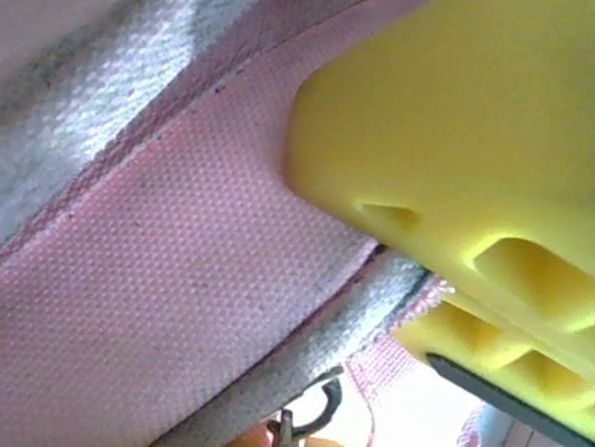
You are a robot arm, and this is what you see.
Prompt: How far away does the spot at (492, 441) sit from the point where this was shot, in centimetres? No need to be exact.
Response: Somewhere near 30 centimetres.

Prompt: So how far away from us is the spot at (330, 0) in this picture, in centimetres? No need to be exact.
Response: Its depth is about 9 centimetres.

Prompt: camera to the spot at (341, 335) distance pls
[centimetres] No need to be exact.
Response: Around 7 centimetres.

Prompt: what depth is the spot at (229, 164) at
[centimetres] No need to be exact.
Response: Close to 7 centimetres.

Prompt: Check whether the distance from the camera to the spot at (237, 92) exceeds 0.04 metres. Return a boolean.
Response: True

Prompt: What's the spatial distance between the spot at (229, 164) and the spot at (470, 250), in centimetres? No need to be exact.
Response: About 3 centimetres.

